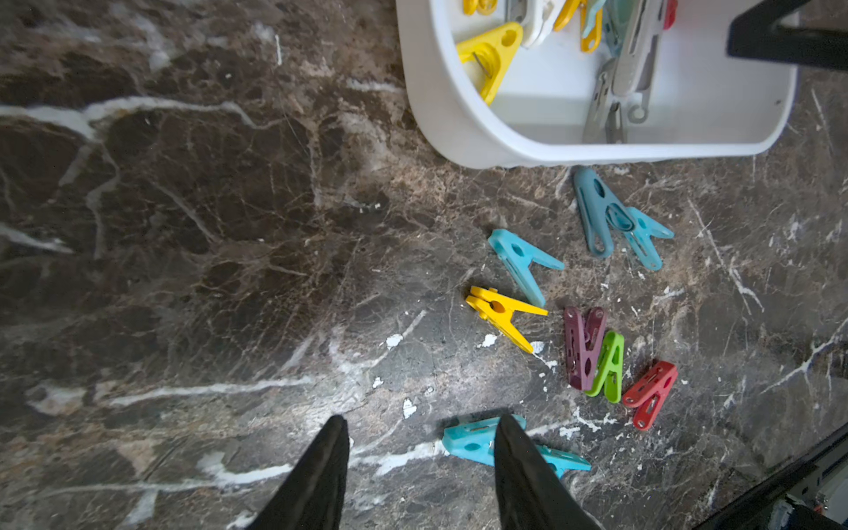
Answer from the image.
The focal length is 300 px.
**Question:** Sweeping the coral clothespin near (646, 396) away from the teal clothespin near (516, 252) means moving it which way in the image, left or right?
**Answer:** right

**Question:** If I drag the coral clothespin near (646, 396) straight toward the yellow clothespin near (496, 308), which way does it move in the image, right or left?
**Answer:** left

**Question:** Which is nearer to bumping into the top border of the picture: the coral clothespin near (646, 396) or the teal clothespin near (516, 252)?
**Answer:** the teal clothespin

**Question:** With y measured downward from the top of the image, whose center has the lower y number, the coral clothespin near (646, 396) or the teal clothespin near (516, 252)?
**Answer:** the teal clothespin

